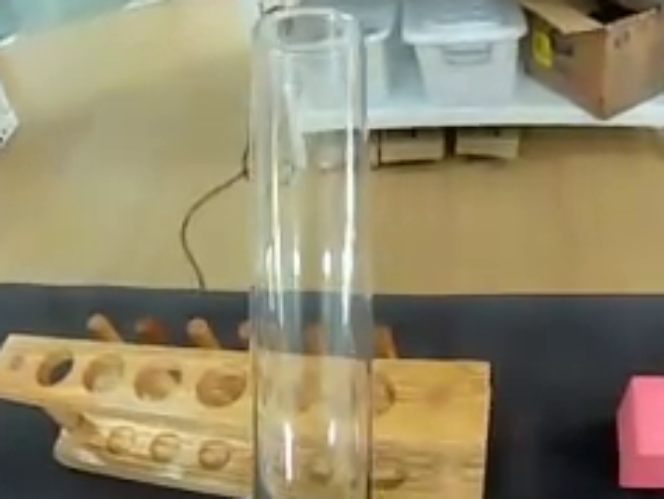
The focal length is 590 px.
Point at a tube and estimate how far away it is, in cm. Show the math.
Location: (306, 113)
Edge pixels: (256, 459), (371, 459)
Size in the image = 371 - 256 = 115 px
Real size ≈ 2.2 cm
Depth = focal length · real size / size in the image = 590 · 2.2 / 115 = 11.3 cm
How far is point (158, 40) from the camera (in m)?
2.73
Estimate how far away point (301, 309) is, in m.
0.12
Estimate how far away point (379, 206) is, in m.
1.56
